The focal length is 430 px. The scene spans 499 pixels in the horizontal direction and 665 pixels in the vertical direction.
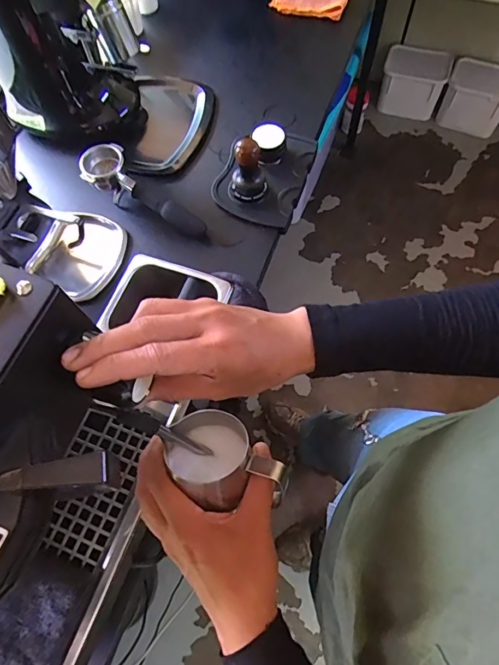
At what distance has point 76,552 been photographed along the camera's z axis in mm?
458

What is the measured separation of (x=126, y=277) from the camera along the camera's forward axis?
69.1cm

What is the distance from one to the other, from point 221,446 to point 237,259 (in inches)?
14.96

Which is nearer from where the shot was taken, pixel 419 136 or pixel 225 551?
pixel 225 551

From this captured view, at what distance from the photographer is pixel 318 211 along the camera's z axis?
186.2 centimetres

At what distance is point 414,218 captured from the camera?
73.96 inches

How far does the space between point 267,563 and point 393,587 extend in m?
0.10

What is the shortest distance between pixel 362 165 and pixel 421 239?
1.450 ft

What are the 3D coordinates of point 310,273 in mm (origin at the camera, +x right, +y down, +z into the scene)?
(252, -241, 1746)

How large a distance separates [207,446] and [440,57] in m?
2.15

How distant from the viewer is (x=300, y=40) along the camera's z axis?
0.86 meters

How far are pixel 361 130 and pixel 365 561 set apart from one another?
2.04 meters

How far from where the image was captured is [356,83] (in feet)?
5.87

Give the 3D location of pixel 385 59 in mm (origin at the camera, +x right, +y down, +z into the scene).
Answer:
(607, -1214, 1896)

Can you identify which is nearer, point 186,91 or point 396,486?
point 396,486

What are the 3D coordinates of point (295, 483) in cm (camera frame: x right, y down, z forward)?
(15.6, 50.9, 143.7)

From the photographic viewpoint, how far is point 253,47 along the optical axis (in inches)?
34.79

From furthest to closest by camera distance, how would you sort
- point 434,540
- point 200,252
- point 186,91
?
1. point 186,91
2. point 200,252
3. point 434,540

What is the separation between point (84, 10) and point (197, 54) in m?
0.32

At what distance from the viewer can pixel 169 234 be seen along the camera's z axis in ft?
2.38

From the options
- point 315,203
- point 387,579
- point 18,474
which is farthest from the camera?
point 315,203

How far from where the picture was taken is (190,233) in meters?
0.72

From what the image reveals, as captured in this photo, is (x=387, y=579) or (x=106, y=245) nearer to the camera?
(x=387, y=579)
